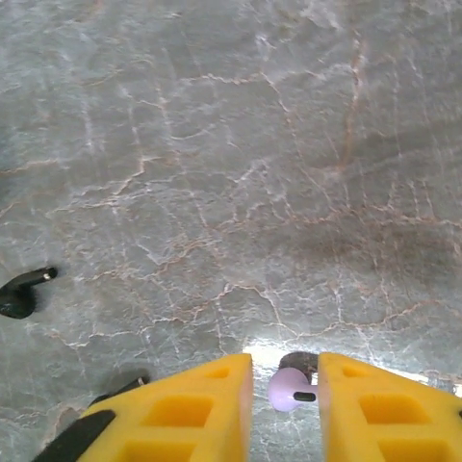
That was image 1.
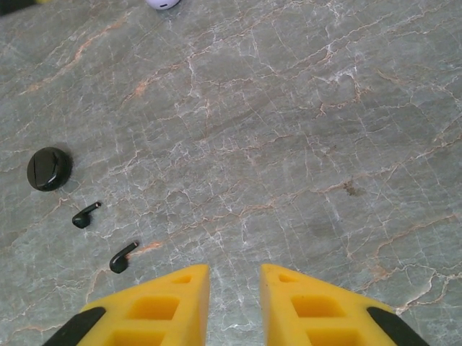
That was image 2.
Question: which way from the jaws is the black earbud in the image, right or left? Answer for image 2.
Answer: left

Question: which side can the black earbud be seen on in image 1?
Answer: left

